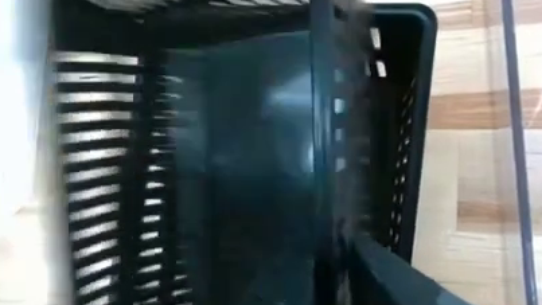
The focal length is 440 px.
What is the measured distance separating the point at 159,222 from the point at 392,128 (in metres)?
0.104

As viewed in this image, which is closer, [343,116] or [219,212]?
[343,116]

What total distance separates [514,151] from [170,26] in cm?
15.3

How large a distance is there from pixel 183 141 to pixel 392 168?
0.088 meters

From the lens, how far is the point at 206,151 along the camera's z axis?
18.4cm

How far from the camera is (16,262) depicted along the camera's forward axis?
0.847 ft

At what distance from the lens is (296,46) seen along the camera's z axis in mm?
171

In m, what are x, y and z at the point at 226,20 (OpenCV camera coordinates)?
(-0.017, -0.051, 0.172)

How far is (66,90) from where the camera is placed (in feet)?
0.542

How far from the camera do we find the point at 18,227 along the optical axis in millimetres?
260

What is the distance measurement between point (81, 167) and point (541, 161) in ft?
0.612

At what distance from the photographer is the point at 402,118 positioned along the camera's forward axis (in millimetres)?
176

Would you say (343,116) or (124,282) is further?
(124,282)

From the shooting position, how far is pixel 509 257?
0.578 feet

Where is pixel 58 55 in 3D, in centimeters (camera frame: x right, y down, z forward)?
(-7.7, -3.5, 16.2)

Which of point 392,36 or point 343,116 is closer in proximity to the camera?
point 343,116

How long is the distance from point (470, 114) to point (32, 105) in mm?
240

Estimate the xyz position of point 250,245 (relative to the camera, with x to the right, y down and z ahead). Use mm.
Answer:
(-8, 38, 175)

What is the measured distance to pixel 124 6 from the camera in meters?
0.168

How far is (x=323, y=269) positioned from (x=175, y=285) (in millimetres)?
108

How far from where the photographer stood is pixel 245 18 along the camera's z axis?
0.171m
